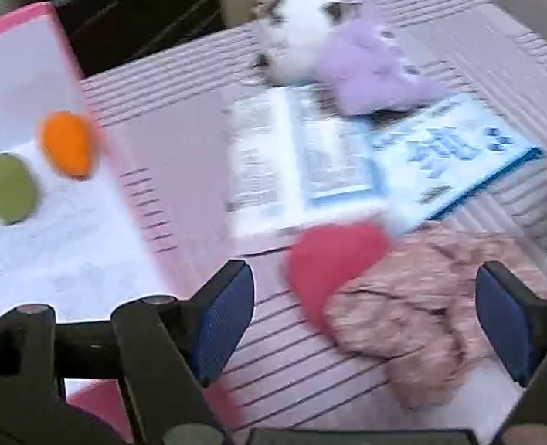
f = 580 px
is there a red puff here Yes.
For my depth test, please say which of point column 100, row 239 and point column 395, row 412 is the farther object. Point column 100, row 239.
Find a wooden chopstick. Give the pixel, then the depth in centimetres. Not in the image.
